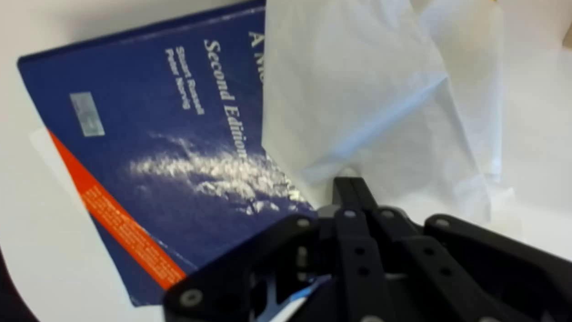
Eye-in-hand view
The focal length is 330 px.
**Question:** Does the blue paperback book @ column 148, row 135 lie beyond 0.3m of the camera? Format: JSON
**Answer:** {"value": false}

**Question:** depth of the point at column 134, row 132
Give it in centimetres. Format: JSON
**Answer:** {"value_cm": 19.3}

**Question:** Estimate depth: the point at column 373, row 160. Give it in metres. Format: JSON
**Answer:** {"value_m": 0.160}

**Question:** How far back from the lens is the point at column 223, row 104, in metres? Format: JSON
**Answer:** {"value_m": 0.178}

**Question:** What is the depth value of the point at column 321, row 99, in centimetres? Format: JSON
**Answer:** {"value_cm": 15.5}

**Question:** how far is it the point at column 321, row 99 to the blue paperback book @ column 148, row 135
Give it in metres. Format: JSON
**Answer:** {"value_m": 0.103}

